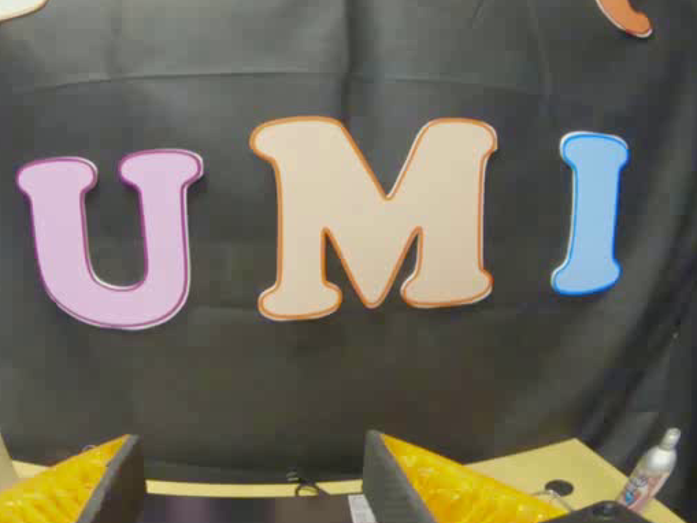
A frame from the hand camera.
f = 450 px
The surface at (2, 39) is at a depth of 48.4 centimeters.
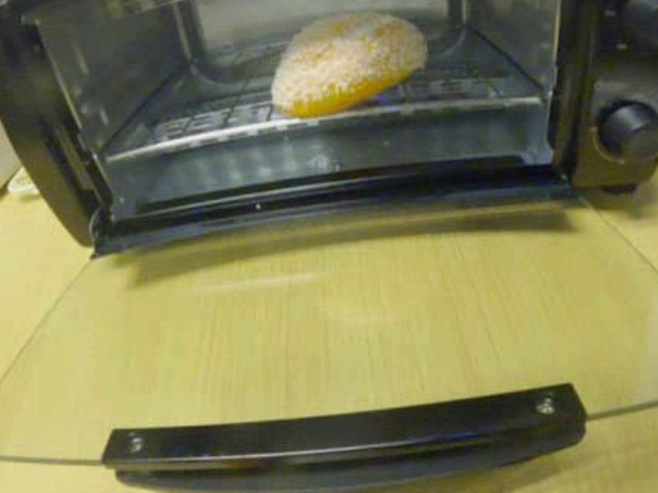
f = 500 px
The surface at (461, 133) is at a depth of 28.6 centimeters.
